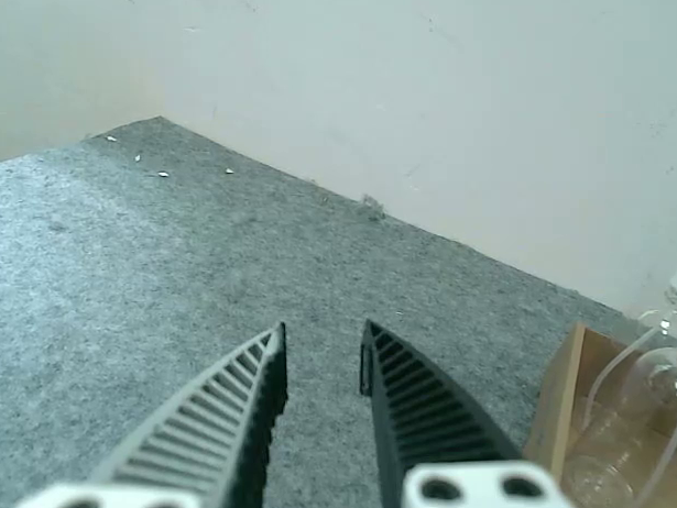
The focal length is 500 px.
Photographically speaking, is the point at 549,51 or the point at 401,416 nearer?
the point at 401,416

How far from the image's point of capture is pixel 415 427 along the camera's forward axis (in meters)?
0.090

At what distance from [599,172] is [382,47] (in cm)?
25.2

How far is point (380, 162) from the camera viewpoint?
0.579 metres

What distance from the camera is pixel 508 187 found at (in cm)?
53.2

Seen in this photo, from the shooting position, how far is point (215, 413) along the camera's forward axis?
93 millimetres

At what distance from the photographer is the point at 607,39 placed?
435 mm

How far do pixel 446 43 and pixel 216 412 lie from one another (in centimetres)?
48.4

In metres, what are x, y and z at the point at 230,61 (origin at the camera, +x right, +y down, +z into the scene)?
(-0.131, -0.234, 0.604)

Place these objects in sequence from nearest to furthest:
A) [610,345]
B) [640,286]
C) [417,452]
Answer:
[417,452] → [610,345] → [640,286]

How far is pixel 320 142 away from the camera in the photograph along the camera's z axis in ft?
1.974

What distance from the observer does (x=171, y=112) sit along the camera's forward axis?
676mm

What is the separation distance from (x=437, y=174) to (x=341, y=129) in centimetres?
12.5

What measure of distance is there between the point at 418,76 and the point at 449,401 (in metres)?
0.481

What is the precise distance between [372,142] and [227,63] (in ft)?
0.676

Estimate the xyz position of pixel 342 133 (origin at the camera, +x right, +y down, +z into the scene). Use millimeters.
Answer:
(5, -143, 587)

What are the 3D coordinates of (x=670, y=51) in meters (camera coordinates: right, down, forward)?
(0.280, -0.171, 0.416)

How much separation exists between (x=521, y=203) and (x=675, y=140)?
14.5 cm

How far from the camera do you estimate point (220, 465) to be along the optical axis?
8.1 centimetres

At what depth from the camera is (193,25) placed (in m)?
0.602

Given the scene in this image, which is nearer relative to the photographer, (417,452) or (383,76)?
(417,452)

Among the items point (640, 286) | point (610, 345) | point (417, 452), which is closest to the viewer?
point (417, 452)
